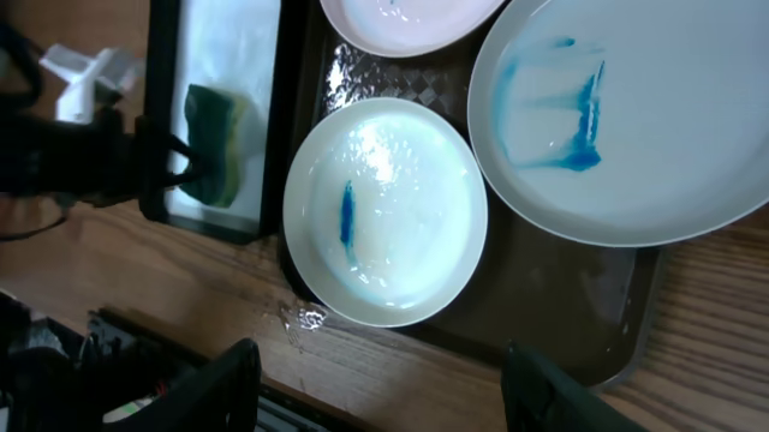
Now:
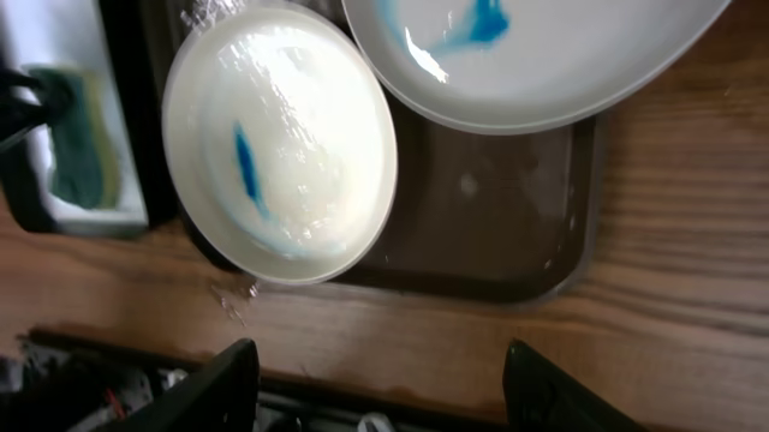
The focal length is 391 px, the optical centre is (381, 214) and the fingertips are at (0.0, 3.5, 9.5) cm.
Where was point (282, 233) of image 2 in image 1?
[361, 278]
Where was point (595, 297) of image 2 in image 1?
[633, 400]
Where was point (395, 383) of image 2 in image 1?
out of view
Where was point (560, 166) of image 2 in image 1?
[622, 279]
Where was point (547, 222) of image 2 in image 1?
[602, 323]
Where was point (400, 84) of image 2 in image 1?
[498, 184]
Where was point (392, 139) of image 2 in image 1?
[484, 224]
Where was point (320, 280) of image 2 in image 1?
[387, 327]
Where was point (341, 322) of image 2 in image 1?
[393, 369]
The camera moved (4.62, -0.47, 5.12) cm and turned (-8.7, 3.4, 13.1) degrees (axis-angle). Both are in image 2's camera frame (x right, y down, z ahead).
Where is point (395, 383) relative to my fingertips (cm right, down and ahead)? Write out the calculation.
In image 1: out of view, so can't triangulate
Depth ≈ 30.0 cm
Right of the camera = (x − centre x) × depth ÷ focal length = (395 − 381) × 30.0 ÷ 391 = 1.1 cm
Down from the camera = (y − centre y) × depth ÷ focal length = (383 − 214) × 30.0 ÷ 391 = 13.0 cm
Offset = (right, down, depth) − fingertips = (1.1, 13.0, 30.0) − (0.0, 3.5, 9.5) = (1.1, 9.5, 20.5) cm
Would closing now pinch that exact spot? no
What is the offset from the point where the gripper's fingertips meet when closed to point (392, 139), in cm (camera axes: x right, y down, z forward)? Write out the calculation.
In image 1: (484, 224)
Lens distortion: small
Without the rotation = (484, 224) rotated by (8.7, -3.4, -13.1) degrees = (454, 144)
Parallax in x = 454 − 392 = 62 px
Pixels from centre = 454 − 381 = 73 px
Depth = (focal length × move right − pixels from centre × move ahead) ÷ parallax = (391 × 4.62 − 73 × 5.12) ÷ 62 = (1806.42 − 373.76) ÷ 62 = 1432.66 ÷ 62 = 23.1 cm
Right of the camera = (x − centre x) × depth ÷ focal length = (392 − 381) × 23.1 ÷ 391 = 0.6 cm
Down from the camera = (y − centre y) × depth ÷ focal length = (139 − 214) × 23.1 ÷ 391 = -4.4 cm
Offset = (right, down, depth) − fingertips = (0.6, -4.4, 23.1) − (0.0, 3.5, 9.5) = (0.6, -7.9, 13.6) cm
Would closing now pinch that exact spot? no
